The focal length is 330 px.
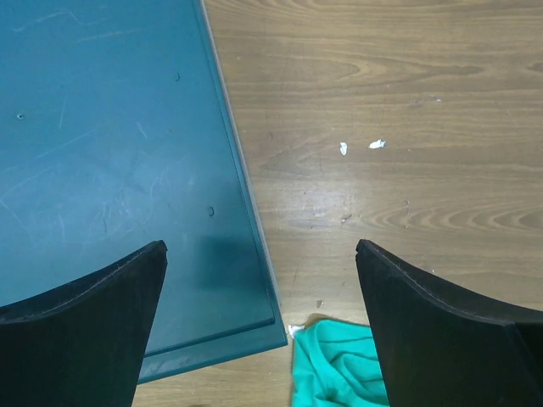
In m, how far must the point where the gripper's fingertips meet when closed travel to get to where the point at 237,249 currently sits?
0.043

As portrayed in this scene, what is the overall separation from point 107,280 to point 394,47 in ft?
1.205

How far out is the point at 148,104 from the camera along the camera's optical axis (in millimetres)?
189

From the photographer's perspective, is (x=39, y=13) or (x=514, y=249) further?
(x=514, y=249)

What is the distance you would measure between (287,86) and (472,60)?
20.5cm

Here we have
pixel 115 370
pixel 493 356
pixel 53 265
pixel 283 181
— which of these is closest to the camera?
pixel 493 356

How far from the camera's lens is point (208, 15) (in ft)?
1.151

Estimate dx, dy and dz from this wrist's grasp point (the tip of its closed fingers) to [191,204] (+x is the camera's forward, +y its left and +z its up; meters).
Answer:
(0.040, 0.041, 0.020)

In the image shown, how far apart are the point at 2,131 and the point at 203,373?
282 millimetres

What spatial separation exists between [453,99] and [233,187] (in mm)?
294

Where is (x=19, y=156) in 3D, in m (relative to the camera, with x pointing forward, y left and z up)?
(0.187, 0.144, 0.028)

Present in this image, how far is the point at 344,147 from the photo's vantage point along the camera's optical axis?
35.2 centimetres

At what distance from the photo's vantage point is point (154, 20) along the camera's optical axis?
0.190 metres

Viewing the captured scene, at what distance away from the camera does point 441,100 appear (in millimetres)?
357

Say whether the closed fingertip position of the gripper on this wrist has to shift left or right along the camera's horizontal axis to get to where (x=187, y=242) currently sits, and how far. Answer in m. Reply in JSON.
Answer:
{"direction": "left", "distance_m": 0.043}

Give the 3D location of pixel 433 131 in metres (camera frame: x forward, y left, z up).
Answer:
(0.355, -0.172, 0.080)

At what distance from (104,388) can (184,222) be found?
10.4cm

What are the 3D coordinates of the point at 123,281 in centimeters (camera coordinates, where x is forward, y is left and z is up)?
(10.7, 4.9, -2.5)

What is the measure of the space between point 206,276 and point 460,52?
36.1 cm

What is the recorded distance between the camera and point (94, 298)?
91mm

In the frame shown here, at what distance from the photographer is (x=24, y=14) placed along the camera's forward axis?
188mm

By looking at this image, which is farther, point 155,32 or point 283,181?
point 283,181

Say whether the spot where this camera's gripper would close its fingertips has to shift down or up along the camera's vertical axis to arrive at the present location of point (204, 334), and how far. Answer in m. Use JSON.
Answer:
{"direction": "down", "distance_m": 0.053}

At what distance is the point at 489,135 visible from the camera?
0.358m

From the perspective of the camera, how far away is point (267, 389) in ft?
1.140

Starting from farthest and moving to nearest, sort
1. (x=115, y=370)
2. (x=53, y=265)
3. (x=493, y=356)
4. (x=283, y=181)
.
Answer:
(x=283, y=181)
(x=53, y=265)
(x=115, y=370)
(x=493, y=356)

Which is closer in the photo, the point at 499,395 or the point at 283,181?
the point at 499,395
